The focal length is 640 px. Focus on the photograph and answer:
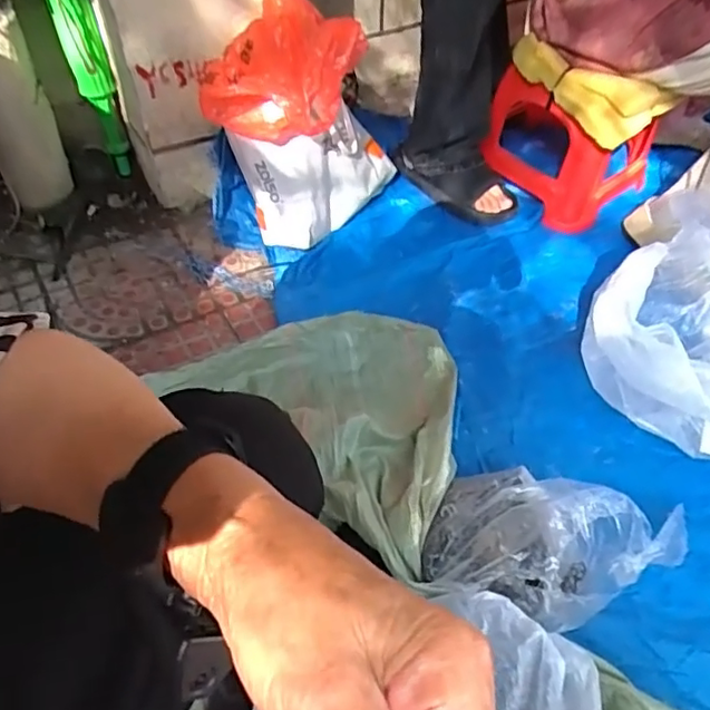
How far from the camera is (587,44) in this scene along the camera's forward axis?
1.04 metres

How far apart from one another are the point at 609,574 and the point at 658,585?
0.18 meters

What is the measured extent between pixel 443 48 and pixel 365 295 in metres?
0.47

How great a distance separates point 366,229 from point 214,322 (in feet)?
1.11

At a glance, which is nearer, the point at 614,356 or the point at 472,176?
the point at 614,356

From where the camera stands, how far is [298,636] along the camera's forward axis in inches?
6.83

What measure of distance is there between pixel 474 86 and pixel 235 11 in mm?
442

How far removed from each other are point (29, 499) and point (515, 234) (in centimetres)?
107.8

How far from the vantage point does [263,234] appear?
117.1 cm

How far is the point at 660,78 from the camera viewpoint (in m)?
1.06

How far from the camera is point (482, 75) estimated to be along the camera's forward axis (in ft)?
3.87

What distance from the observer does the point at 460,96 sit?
120.8cm

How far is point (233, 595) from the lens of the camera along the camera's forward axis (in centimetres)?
18.9

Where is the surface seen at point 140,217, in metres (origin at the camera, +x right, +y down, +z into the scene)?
(-0.391, -0.251, 1.198)

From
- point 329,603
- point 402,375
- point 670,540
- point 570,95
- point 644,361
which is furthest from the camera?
point 570,95

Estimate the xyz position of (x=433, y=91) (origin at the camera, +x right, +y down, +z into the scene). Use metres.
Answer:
(0.148, -0.492, 1.203)

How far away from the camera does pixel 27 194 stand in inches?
46.77

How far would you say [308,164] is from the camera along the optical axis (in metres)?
1.05

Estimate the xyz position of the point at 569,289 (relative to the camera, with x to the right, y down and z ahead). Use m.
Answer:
(0.385, -0.117, 1.134)

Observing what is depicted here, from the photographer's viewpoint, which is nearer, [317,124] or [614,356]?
[614,356]

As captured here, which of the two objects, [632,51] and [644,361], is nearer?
[644,361]

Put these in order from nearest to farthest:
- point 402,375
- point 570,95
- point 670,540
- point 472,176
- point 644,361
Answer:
point 670,540
point 644,361
point 402,375
point 570,95
point 472,176

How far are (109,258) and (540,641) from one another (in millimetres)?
915
